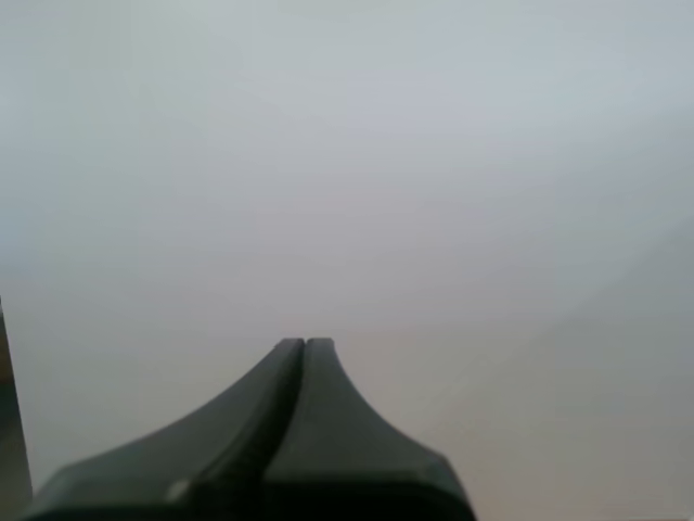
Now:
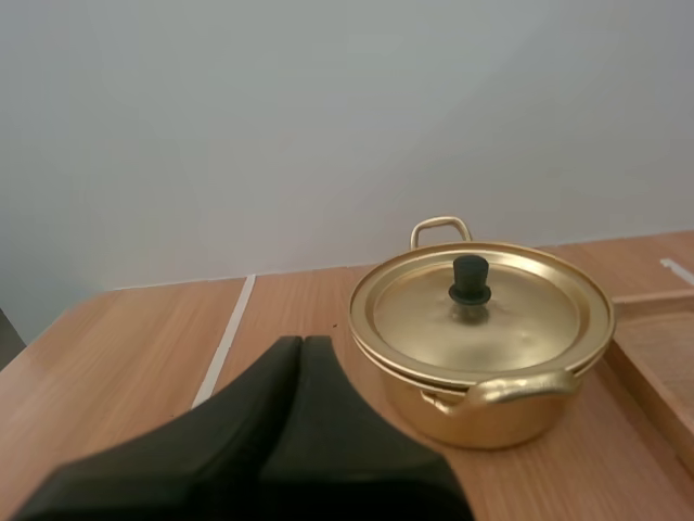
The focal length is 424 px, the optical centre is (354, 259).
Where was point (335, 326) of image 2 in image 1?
out of view
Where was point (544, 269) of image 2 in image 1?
out of view
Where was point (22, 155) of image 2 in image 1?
[109, 425]
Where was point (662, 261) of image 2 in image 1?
out of view
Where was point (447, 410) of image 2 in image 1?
out of view
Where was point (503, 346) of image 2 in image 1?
out of view
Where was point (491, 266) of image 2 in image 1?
out of view
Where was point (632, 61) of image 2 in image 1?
[555, 398]
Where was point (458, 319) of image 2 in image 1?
out of view
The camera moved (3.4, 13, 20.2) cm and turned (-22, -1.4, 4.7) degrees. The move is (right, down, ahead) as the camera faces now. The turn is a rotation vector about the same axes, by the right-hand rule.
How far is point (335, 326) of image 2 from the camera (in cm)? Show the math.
Same point in image 1: out of view, so can't triangulate
Depth by eye ≈ 40.3 cm
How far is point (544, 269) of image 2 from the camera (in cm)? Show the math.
Same point in image 1: out of view, so can't triangulate
Depth by eye ≈ 31.2 cm
